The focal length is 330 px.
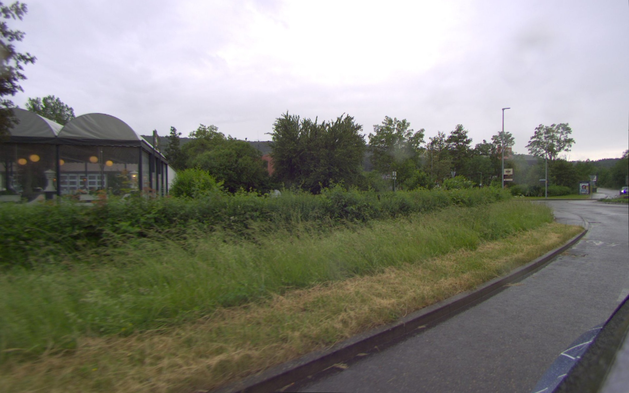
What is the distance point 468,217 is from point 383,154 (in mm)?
55270

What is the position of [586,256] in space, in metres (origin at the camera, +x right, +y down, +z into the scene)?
(6.61, 1.47, 7.79)

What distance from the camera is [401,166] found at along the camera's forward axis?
51.9 m

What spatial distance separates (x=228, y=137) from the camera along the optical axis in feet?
223

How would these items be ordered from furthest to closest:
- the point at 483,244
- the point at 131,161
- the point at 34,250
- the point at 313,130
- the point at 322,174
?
the point at 313,130 > the point at 322,174 > the point at 131,161 > the point at 483,244 > the point at 34,250

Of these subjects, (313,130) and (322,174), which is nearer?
(322,174)

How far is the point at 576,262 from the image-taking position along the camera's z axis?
286 inches

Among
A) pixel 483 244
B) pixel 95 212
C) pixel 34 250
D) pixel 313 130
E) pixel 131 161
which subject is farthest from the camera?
pixel 313 130

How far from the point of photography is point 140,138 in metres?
14.5

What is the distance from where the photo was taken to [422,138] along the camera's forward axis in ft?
216

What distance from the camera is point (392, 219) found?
8.60 meters

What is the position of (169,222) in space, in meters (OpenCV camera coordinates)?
(-2.41, 0.49, 5.56)

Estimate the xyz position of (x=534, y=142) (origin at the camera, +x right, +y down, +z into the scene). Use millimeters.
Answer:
(54343, -11758, 78815)

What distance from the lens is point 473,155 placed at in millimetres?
77747

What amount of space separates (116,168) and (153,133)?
365 centimetres

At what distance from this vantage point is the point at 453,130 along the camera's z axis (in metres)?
76.4

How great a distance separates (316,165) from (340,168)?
8.29 ft

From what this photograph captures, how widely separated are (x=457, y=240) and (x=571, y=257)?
2914 mm

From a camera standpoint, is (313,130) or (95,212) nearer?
(95,212)

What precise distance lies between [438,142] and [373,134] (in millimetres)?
14174

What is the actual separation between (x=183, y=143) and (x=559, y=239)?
69.3 metres

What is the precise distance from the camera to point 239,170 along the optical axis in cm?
2298

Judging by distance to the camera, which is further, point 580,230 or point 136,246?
point 580,230
